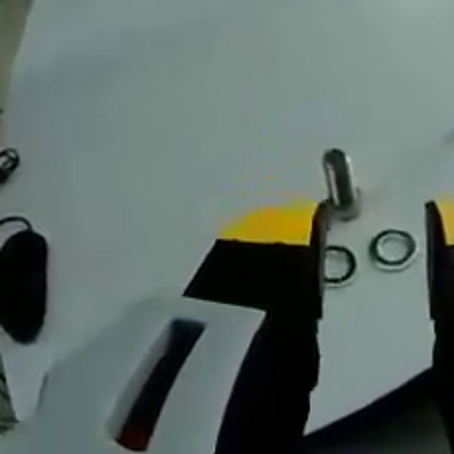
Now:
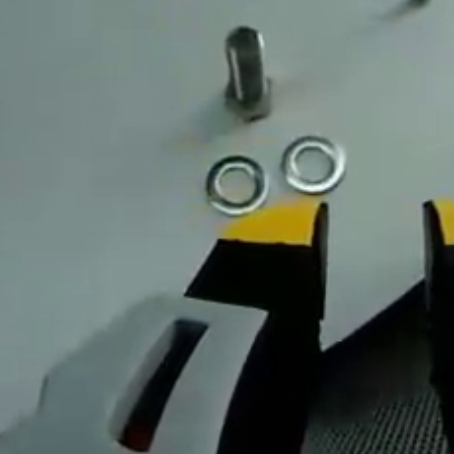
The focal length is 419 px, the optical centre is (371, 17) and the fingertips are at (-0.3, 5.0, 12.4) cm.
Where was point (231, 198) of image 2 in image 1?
[329, 276]
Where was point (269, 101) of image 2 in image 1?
[359, 205]
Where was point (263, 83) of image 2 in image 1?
[353, 192]
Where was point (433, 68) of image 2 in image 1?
out of view
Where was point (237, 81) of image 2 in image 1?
[334, 191]
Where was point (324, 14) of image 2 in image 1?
[399, 138]
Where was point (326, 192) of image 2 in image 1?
[403, 268]
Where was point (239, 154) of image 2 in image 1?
[336, 245]
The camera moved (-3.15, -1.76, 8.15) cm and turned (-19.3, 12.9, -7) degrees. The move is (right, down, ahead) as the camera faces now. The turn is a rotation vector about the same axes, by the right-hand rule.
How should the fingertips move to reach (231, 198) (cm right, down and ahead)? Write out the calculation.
In image 1: (329, 276)
Lens distortion: too large to triangulate
Estimated depth ≈ 21.2 cm
Right of the camera ≈ -7.9 cm
Down from the camera ≈ 10.2 cm
From the fingertips = (right, down, depth) − fingertips = (-7.9, 10.2, 21.2) − (-0.3, 5.0, 12.4) = (-7.6, 5.2, 8.8) cm
Between the fingers? no
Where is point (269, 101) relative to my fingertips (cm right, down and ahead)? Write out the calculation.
In image 1: (359, 205)
Lens distortion: too large to triangulate
Estimated depth ≈ 24.6 cm
Right of the camera ≈ -6.2 cm
Down from the camera ≈ 5.1 cm
From the fingertips = (right, down, depth) − fingertips = (-6.2, 5.1, 24.6) − (-0.3, 5.0, 12.4) = (-5.9, 0.1, 12.2) cm
Between the fingers? no
